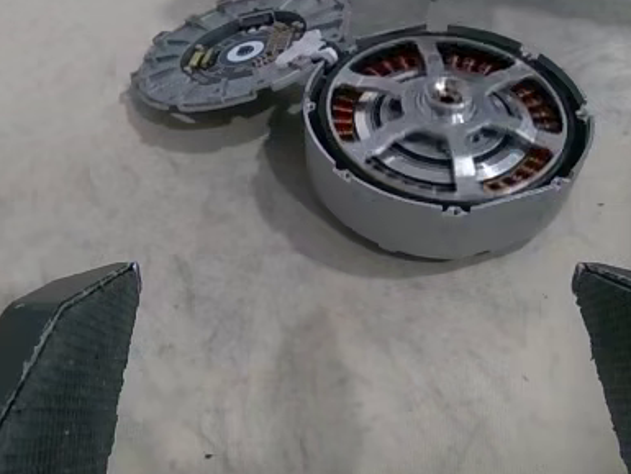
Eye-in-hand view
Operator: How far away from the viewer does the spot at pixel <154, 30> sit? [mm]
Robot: 280 mm
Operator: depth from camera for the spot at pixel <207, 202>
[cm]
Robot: 21.7 cm
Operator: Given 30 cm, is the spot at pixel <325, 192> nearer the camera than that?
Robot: yes
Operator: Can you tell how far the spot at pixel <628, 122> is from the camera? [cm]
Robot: 23.4 cm
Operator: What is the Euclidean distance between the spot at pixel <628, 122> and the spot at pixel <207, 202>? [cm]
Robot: 15.4 cm
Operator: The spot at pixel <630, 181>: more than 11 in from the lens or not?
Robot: no
